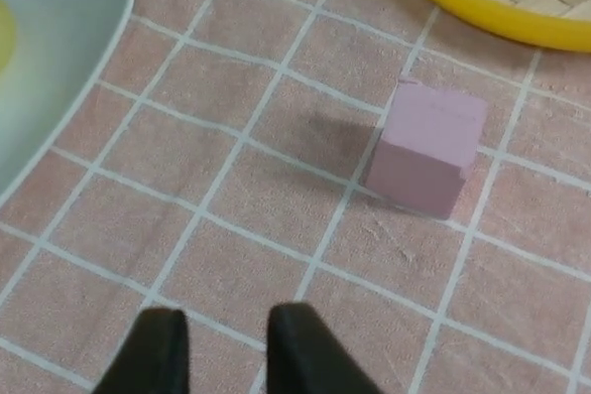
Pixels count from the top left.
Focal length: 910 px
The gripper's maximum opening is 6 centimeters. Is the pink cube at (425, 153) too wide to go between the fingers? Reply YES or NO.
NO.
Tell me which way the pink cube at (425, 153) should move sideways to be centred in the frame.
Left.
